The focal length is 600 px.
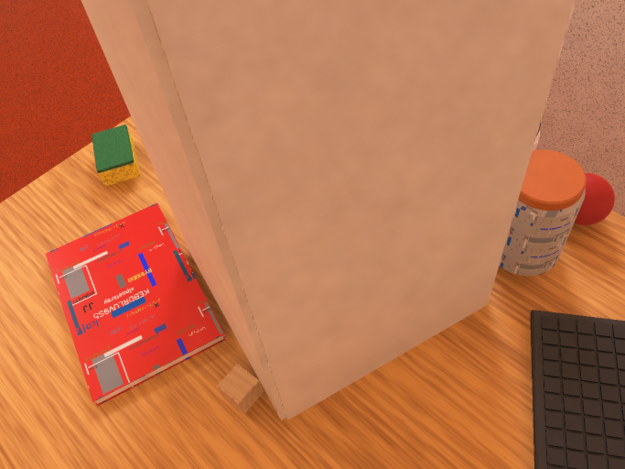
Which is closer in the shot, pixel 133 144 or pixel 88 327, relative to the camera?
pixel 88 327

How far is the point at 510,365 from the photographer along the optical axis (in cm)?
68.4

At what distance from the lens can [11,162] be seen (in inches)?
82.51

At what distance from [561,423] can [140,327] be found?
49.0cm

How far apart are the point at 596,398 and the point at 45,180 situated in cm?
81.6

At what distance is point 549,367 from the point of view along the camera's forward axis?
0.661m

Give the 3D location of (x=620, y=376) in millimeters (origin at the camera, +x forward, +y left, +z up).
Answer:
(650, -329, -151)

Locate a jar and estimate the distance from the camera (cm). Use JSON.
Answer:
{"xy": [544, 212], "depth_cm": 65.2}

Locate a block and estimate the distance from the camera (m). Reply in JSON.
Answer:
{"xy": [241, 388], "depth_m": 0.657}

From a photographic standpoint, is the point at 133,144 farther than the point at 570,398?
Yes

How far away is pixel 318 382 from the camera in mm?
637

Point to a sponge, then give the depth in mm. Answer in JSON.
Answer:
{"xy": [115, 155], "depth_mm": 894}

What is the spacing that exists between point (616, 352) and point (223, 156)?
53.2cm

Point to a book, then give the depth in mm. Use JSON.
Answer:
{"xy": [131, 303], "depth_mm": 760}

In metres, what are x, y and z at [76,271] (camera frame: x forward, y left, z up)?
(0.798, 0.319, -0.050)

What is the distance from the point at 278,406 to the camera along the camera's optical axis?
0.636 m

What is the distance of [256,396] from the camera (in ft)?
2.222

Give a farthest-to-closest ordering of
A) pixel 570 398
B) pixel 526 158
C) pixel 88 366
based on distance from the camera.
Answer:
pixel 88 366, pixel 570 398, pixel 526 158

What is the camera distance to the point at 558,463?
1.975ft

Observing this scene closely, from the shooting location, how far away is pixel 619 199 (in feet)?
4.007
